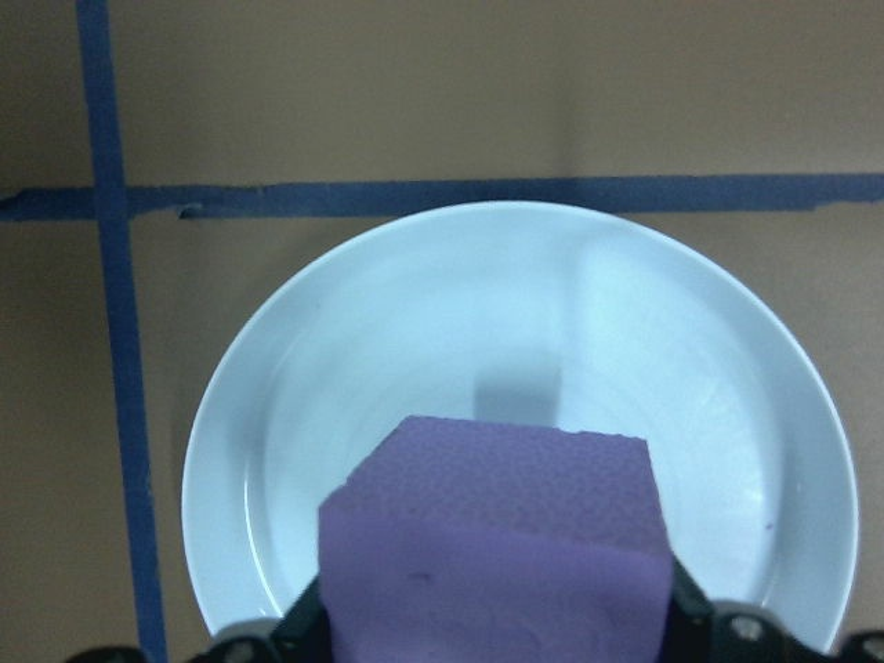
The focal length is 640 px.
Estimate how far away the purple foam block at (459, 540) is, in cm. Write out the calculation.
Actual size: about 6.3 cm
Opposite edges: (319, 540), (666, 540)
Size in the image = 666 - 319 = 347 px
Distance = focal length * actual size / size in the image = 640 * 6.3 / 347 = 11.6 cm
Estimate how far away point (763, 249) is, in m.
0.189
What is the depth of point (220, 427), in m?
0.201
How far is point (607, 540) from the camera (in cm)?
11.4
